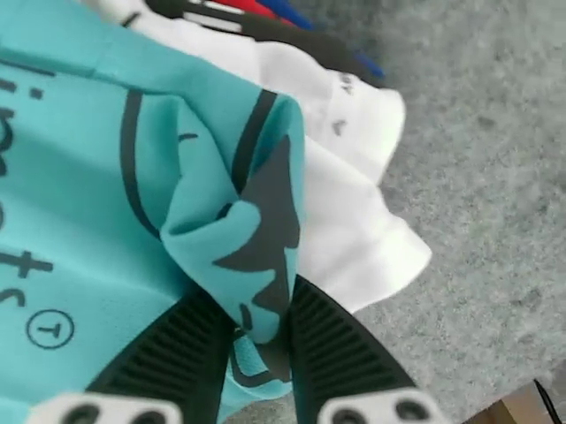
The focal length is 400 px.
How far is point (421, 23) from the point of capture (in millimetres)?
190

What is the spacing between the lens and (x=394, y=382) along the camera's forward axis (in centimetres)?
8.3

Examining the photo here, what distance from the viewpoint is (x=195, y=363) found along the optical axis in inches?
3.58

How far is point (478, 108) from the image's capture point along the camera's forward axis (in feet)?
0.663

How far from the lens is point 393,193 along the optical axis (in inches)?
8.49

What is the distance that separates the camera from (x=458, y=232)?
0.221 metres

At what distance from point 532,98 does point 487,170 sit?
0.040 metres

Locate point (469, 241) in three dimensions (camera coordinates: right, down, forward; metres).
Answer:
(0.099, 0.016, 0.223)

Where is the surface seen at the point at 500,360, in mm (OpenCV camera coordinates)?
(130, 92, 247)

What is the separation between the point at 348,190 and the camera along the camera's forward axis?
0.133 m

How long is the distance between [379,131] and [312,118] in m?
0.024

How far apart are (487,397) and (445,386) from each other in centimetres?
3.0

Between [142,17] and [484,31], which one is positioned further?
[484,31]

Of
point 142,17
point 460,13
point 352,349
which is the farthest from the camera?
point 460,13

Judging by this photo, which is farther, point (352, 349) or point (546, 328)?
point (546, 328)

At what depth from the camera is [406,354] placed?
247 millimetres

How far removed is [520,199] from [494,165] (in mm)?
24

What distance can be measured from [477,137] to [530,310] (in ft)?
0.364

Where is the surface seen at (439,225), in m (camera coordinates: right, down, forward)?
(0.082, 0.007, 0.220)

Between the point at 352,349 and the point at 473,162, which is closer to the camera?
the point at 352,349

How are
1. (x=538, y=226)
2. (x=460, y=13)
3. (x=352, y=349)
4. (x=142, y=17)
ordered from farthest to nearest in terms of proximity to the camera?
(x=538, y=226) > (x=460, y=13) > (x=142, y=17) > (x=352, y=349)

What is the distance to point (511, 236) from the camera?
0.726 feet

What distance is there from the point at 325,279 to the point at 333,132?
0.053m
